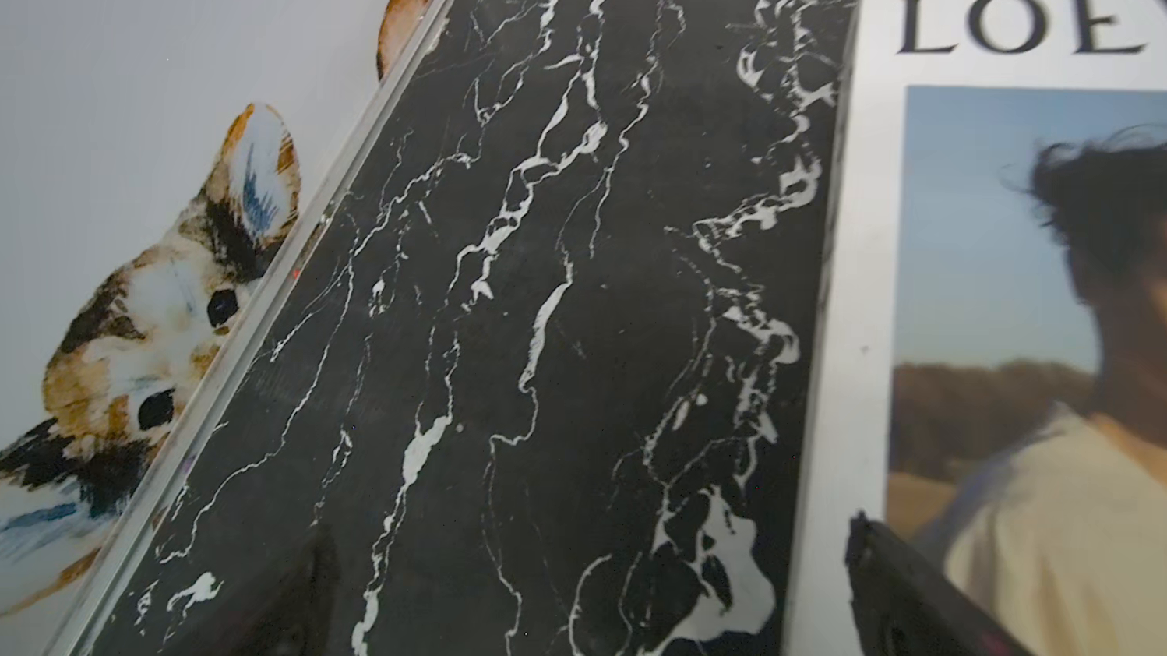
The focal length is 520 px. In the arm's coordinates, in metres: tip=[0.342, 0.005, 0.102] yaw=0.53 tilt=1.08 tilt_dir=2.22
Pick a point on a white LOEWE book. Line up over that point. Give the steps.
White LOEWE book: at (1090, 389)
Where the gripper would land: (663, 589)
Offset right in the image ~ 0.116 m
Offset up in the image ~ 0.036 m
Image right, in the arm's axes = (cos(yaw), sin(yaw)) = (cos(0.53), sin(0.53)) = (0.863, 0.506)
Image up, in the arm's axes = (-sin(yaw), cos(yaw)) = (-0.506, 0.863)
Move = offset right * image right + offset up * image up = 0.116 * (0.863, 0.506) + 0.036 * (-0.506, 0.863) = (0.082, 0.090) m
Goal = tip + move = (0.342, 0.005) + (0.082, 0.090) = (0.424, 0.095) m
Length of the move = sqrt(0.082**2 + 0.090**2) = 0.122 m
Lined up before moving (within 0.02 m)? 0.122 >= 0.02, so no
